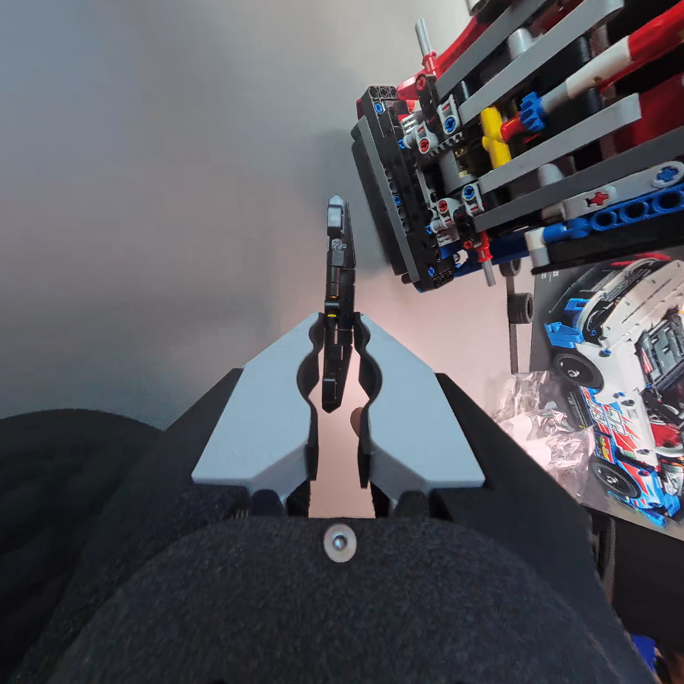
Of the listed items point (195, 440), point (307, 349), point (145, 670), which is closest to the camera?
point (145, 670)

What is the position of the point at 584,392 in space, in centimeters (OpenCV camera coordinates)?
(35.6, 7.4, 42.2)

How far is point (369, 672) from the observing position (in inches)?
1.46

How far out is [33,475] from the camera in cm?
8.4

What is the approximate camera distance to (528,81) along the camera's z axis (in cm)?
11.3

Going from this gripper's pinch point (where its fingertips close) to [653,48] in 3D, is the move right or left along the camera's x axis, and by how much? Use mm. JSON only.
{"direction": "right", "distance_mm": 95}

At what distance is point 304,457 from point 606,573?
2.979ft

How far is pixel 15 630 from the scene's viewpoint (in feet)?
0.266

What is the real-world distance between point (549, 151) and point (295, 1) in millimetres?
161

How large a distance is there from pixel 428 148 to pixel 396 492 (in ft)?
0.536

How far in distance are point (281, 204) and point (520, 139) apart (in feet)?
0.378

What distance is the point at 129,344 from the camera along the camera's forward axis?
11.3 centimetres

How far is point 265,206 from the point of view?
15.0 cm

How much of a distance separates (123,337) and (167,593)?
3.86 inches

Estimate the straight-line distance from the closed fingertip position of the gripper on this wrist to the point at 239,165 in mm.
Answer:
88

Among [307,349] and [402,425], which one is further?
[307,349]

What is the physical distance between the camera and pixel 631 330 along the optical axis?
38.8 centimetres

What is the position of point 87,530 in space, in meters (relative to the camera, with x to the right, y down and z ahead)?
(-0.081, 0.060, 0.092)

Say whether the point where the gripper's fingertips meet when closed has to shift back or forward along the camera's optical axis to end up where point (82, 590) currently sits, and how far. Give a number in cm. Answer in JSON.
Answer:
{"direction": "back", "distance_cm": 10.6}

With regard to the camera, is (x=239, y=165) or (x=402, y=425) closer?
(x=402, y=425)

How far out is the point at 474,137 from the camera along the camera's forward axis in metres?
0.138

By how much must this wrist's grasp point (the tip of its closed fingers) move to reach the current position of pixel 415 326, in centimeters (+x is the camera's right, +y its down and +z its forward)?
(6.3, 0.1, 9.3)

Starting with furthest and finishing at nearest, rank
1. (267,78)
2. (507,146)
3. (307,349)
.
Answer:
(267,78)
(507,146)
(307,349)

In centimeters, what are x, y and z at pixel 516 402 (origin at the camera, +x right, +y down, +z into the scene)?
(24.0, 8.4, 39.6)

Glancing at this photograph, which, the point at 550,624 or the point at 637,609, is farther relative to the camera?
the point at 637,609

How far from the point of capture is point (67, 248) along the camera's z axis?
10.0 centimetres

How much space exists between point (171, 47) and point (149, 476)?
0.539 ft
